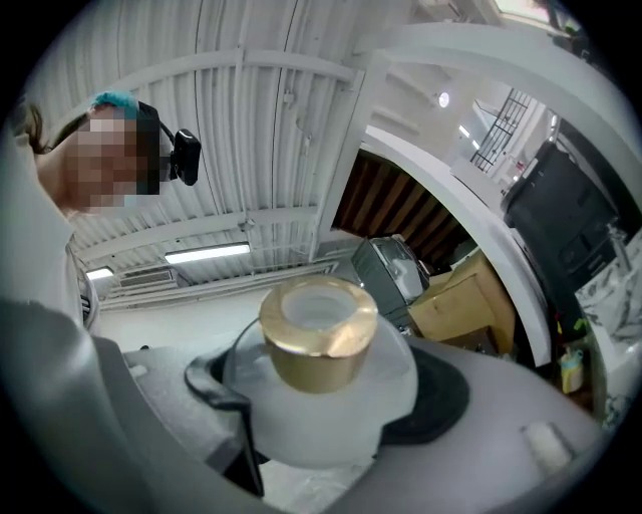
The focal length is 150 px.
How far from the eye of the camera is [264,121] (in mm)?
1141

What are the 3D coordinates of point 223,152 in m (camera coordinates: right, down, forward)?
(-1.012, -1.052, 1.210)

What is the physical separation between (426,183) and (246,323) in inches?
127.02

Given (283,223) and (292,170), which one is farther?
(283,223)

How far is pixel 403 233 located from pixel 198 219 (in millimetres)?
3140

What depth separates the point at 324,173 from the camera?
1751mm

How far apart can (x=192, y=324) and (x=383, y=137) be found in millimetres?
4135

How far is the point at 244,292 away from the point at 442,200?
3.336 meters

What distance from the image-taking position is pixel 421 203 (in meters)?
1.963

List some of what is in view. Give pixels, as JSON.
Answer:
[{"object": "gold cap", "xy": [319, 346]}]

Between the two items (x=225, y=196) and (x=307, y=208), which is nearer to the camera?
(x=225, y=196)

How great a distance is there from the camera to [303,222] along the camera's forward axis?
97.19 inches

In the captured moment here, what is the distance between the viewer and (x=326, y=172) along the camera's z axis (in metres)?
1.702

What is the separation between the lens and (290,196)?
1.972m

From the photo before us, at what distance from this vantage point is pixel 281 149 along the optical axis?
4.711 feet

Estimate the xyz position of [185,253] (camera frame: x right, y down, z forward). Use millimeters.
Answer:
(-1790, -20, 1581)

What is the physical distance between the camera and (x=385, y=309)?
61.34 inches
